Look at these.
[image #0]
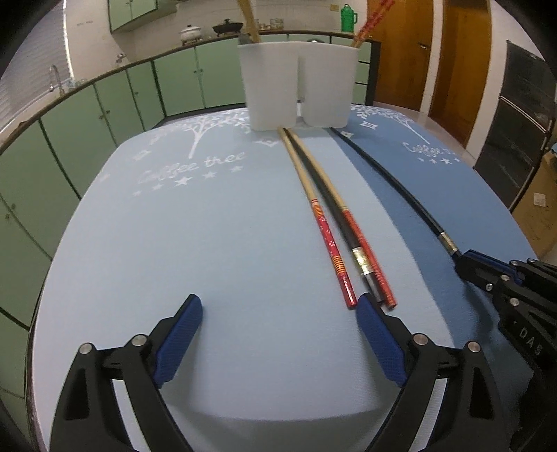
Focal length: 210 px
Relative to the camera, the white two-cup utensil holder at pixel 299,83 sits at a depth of 21.3 cm.
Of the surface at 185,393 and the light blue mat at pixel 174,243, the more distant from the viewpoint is the light blue mat at pixel 174,243.
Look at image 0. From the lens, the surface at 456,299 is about 10.7 cm away.
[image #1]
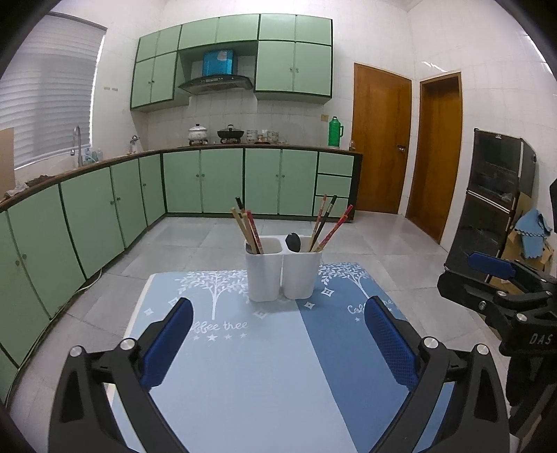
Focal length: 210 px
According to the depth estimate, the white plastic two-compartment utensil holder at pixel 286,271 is 41.2 cm from the camera.
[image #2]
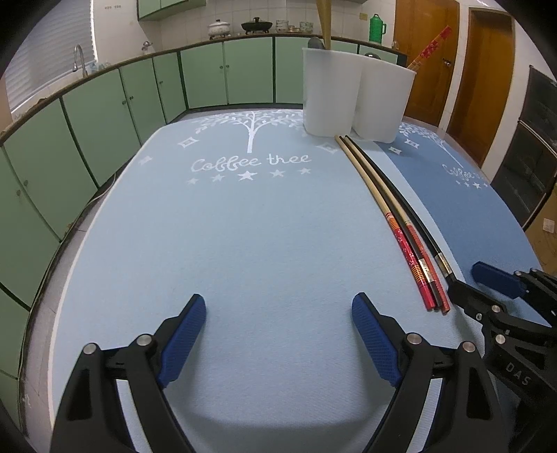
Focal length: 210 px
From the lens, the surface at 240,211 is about 17.0 cm away.
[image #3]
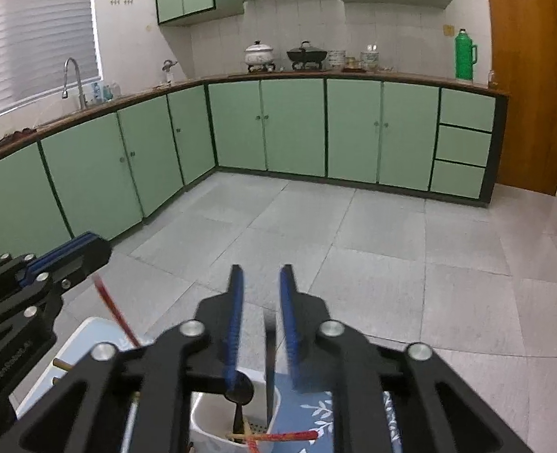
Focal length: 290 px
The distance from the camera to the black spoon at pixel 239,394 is 24.2 cm.
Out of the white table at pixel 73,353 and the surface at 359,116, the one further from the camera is the surface at 359,116.
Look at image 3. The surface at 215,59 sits 234.8 cm from the camera.
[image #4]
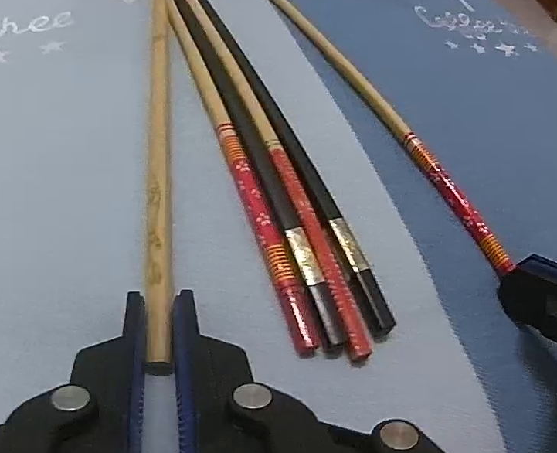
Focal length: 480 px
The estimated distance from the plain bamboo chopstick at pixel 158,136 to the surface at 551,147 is 20.6 cm.
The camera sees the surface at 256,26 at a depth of 22.4 cm.
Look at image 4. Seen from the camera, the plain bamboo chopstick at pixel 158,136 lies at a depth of 16.1 cm.
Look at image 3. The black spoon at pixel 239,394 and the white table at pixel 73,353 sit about 35.2 cm from each other.
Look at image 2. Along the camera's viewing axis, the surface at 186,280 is 13.0 cm out.
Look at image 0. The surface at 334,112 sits 24.5 cm from the camera.
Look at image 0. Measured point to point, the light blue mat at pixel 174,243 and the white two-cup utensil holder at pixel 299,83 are 23.0 cm apart.
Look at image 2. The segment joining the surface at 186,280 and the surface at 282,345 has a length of 7.4 cm.
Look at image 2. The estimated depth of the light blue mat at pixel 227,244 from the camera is 14.9 cm.
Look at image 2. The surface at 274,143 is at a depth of 24.3 cm.
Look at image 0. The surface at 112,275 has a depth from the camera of 13.0 cm.
